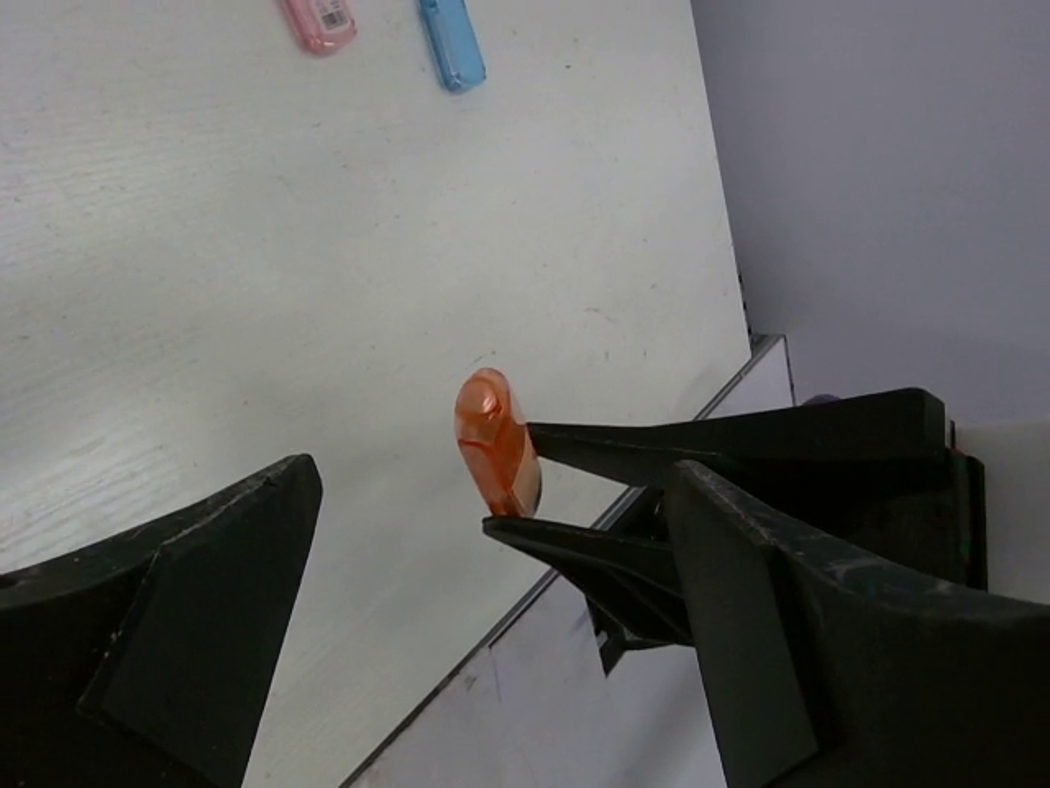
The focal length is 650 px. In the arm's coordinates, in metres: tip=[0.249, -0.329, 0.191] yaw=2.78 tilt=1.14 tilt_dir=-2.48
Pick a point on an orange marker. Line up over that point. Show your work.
Orange marker: at (494, 439)
Where the gripper would land: (188, 440)
Gap right in the picture ≈ 0.013 m
Gap up in the picture ≈ 0.007 m
Picture right, in the arm's axes = (cos(yaw), sin(yaw)) = (cos(2.78), sin(2.78)) = (-0.935, 0.354)
Picture up, in the arm's axes = (-sin(yaw), cos(yaw)) = (-0.354, -0.935)
Move = gap right · picture right + gap up · picture up = 0.013 · (-0.935, 0.354) + 0.007 · (-0.354, -0.935) = (-0.015, -0.002) m
New position = tip + move = (0.249, -0.329) + (-0.015, -0.002) = (0.234, -0.331) m
Length of the move = √((-0.015)² + (-0.002)²) = 0.015 m
Lined up already (within 0.02 m)? 0.015 < 0.02, so yes
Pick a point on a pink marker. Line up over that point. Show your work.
Pink marker: at (325, 32)
Where the gripper would land: (188, 440)
Gap right in the picture ≈ 0.048 m
Gap up in the picture ≈ 0.181 m
Picture right, in the arm's axes = (cos(yaw), sin(yaw)) = (cos(2.78), sin(2.78)) = (-0.935, 0.354)
Picture up, in the arm's axes = (-sin(yaw), cos(yaw)) = (-0.354, -0.935)
Move = gap right · picture right + gap up · picture up = 0.048 · (-0.935, 0.354) + 0.181 · (-0.354, -0.935) = (-0.109, -0.152) m
New position = tip + move = (0.249, -0.329) + (-0.109, -0.152) = (0.140, -0.481) m
Length of the move = √((-0.109)² + (-0.152)²) = 0.187 m
Lined up already (within 0.02 m)? 0.187 ≥ 0.02, so no
